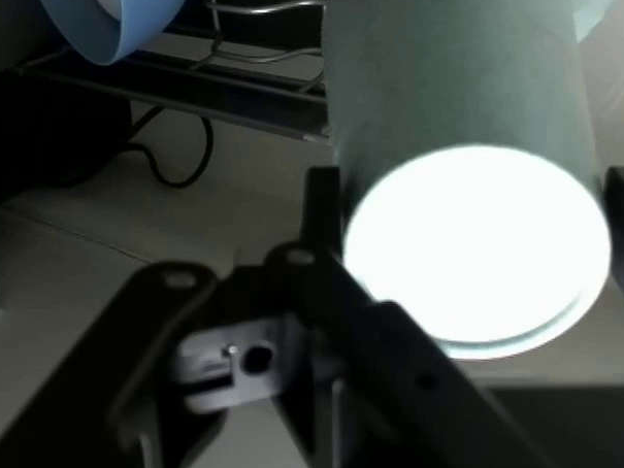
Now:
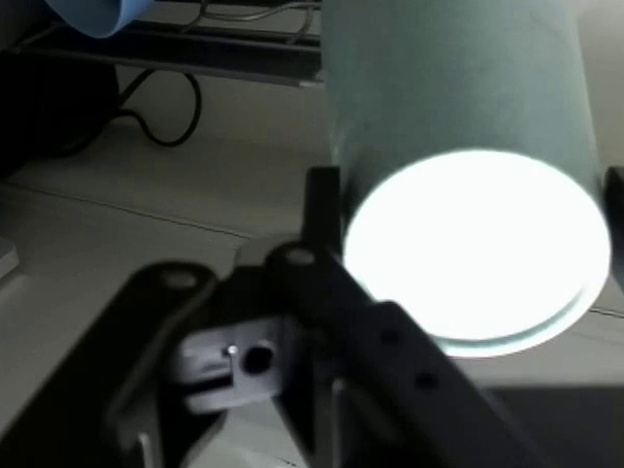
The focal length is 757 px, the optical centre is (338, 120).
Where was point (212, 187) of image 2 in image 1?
[212, 236]
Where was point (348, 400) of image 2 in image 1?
on the gripper
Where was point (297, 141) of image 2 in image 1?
hidden
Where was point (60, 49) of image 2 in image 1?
[62, 74]
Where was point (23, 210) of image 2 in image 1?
[13, 239]
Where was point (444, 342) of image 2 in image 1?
moved
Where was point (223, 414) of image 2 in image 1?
on the gripper
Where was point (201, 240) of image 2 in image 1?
hidden
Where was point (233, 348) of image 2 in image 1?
on the gripper
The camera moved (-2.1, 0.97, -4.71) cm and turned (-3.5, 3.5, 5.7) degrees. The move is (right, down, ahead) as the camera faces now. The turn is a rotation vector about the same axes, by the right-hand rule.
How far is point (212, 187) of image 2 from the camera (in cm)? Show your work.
Match in image 1: (212, 236)
Lens distortion: small
With the camera's turn undone = (212, 236) rotated by (3.5, -3.5, -5.7) degrees = (175, 204)
Disparity in x = 175 - 212 = -37 px
Pixels from centre = 175 - 338 = -163 px
Depth = (focal length * move right - pixels from centre * move ahead) / disparity = (757 * (-2.1) - (-163) * (-4.71)) / (-37) = (-1589.7 - 767.73) / (-37) = -2357.43 / (-37) = 63.7 cm
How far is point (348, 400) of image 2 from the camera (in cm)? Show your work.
Match in image 1: it moves with the camera, so can't triangulate
Estimated depth ≈ 9.2 cm
